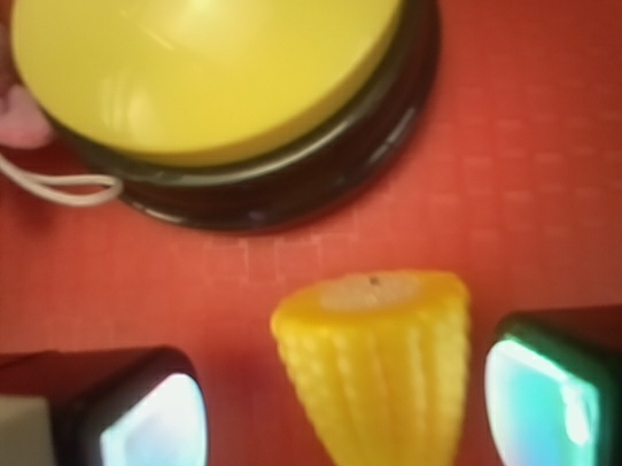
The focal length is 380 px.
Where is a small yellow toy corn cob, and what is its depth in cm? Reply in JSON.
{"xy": [373, 346], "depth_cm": 5.5}
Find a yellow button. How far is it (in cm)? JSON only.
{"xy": [175, 59], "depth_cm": 5.4}
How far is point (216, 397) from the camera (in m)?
0.082
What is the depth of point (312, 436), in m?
0.081
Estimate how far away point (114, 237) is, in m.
0.088
